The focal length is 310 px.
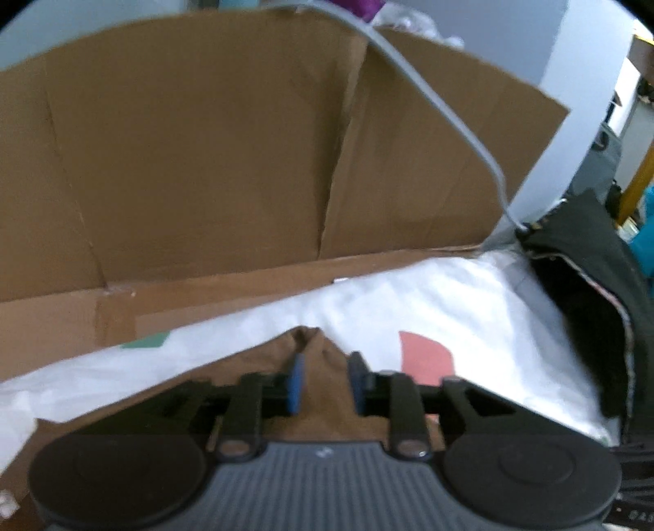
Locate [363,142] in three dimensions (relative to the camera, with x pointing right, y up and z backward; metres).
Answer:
(0.030, 0.108, -0.209)

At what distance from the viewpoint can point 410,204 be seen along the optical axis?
27.0 cm

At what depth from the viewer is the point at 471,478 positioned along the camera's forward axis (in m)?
0.05

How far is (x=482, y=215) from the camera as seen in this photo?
0.30 metres

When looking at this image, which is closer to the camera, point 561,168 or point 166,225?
point 166,225

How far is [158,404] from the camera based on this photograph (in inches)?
2.83

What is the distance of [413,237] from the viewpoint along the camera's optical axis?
0.31m

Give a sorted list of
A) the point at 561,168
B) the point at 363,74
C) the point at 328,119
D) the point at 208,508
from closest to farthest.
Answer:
the point at 208,508 → the point at 363,74 → the point at 328,119 → the point at 561,168

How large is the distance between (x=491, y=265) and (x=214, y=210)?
29.0 centimetres

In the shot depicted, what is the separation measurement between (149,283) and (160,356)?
9.5 cm

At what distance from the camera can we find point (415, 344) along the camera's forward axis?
0.759ft

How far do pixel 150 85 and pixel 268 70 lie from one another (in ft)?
0.26

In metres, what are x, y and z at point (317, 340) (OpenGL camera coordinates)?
(-0.004, -0.036, -0.190)

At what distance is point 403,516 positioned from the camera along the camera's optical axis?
0.04m

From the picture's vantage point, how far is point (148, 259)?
23.9 centimetres

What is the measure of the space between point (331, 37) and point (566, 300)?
1.060 feet

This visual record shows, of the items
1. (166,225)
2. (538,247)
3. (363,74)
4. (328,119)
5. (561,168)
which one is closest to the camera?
(363,74)

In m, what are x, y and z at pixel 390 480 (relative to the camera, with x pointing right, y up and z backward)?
(0.013, -0.039, -0.049)

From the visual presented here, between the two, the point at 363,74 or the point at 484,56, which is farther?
the point at 484,56

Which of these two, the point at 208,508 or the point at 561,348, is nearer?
the point at 208,508

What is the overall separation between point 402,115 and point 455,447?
216 millimetres

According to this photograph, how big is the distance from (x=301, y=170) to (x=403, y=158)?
0.281ft

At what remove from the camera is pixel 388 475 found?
0.05 meters
